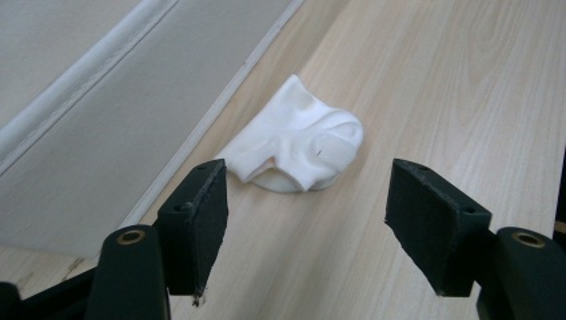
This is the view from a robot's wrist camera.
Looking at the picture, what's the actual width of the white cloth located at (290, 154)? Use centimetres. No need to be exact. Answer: 7 centimetres
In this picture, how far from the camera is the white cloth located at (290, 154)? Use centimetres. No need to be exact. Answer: 19 centimetres from the camera.
